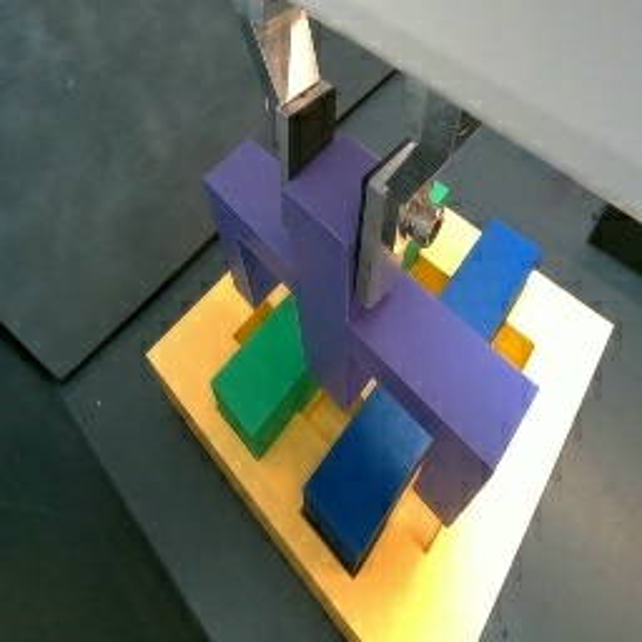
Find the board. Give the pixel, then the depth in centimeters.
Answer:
[573, 339], 26.6 centimeters

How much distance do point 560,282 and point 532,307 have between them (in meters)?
0.11

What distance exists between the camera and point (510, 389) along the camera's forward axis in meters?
0.14

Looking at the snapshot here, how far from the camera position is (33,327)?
0.994 ft

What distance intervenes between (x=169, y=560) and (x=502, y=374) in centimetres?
22.9

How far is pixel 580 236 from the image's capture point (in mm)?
381

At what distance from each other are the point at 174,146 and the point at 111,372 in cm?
16.0

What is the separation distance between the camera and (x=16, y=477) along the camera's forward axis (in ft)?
0.63

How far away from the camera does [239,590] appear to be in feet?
0.82

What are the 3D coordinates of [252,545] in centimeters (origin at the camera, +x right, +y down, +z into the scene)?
(-4.1, 11.2, 26.3)

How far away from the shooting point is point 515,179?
0.42 m

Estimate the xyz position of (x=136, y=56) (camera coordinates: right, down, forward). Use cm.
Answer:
(-15.3, -17.4, 33.6)

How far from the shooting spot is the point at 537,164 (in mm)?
430

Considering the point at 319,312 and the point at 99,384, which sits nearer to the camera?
the point at 319,312

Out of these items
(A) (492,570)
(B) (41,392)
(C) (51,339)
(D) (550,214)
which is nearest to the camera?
(A) (492,570)

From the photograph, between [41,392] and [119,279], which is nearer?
[41,392]

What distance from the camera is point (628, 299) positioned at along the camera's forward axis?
34.7cm

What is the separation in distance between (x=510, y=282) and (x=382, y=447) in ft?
0.41
